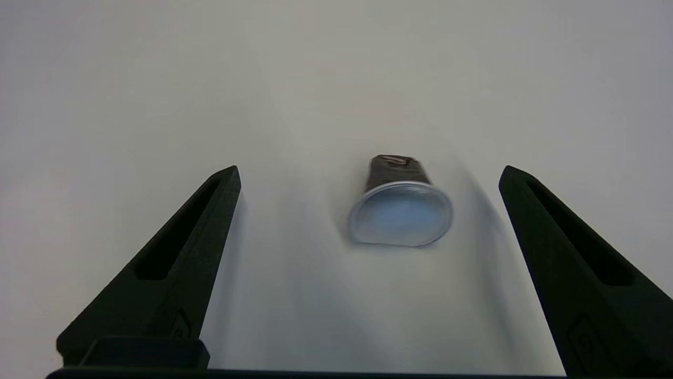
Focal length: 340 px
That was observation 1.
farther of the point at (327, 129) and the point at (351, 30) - the point at (351, 30)
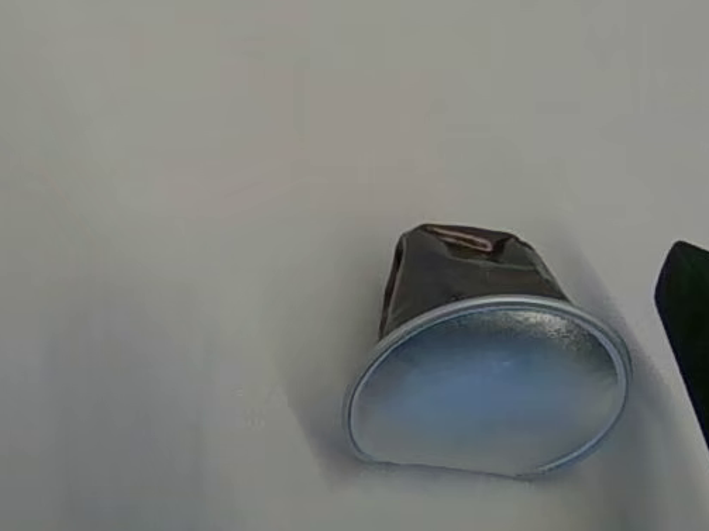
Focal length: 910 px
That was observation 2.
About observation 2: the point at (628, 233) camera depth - 18.6 centimeters
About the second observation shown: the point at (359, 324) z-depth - 16.6 centimeters
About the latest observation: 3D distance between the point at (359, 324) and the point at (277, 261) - 2.0 centimeters
